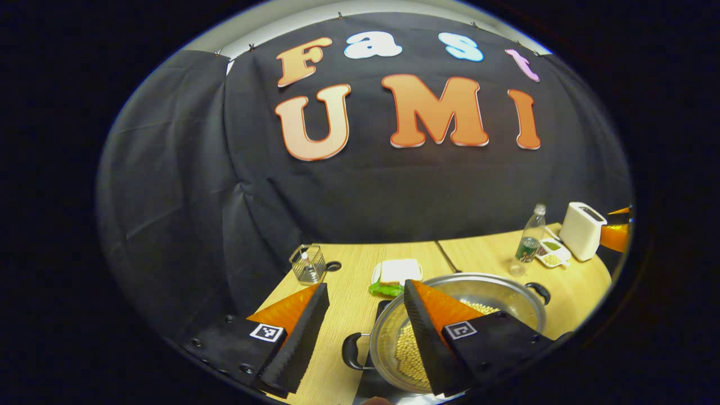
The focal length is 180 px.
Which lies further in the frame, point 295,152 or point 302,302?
point 295,152

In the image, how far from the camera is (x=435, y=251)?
0.573m

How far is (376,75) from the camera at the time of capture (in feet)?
1.417

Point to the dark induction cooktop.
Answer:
(379, 309)

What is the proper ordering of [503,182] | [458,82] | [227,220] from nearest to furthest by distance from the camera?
[458,82] < [503,182] < [227,220]

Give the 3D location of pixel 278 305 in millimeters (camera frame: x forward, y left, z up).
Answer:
(90, 52, -75)

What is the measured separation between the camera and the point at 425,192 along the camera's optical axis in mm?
568

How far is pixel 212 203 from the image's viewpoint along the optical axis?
586mm

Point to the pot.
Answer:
(507, 293)

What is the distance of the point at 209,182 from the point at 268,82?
1.760 feet

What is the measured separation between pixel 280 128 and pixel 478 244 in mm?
872

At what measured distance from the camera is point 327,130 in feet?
1.777

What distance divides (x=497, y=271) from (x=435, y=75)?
2.359ft

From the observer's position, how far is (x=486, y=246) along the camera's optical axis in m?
0.525

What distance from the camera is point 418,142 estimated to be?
497 millimetres

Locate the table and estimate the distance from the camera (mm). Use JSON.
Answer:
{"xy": [343, 314], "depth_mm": 360}

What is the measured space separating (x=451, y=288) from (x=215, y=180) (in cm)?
92.1

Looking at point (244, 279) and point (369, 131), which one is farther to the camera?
point (244, 279)

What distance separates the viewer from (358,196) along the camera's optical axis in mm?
614

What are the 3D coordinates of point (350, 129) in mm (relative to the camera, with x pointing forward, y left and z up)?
(523, 29, 264)
